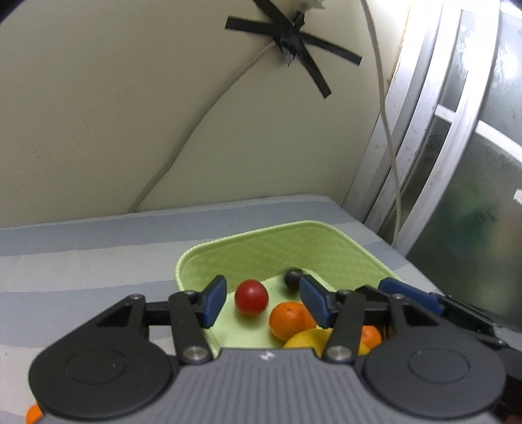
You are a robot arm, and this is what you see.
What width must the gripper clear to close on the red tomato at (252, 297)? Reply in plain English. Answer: Just about 0.029 metres.
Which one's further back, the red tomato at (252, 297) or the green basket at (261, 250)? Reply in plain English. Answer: The green basket is the farther one.
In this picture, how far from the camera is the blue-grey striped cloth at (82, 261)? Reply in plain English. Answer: 0.201 metres.
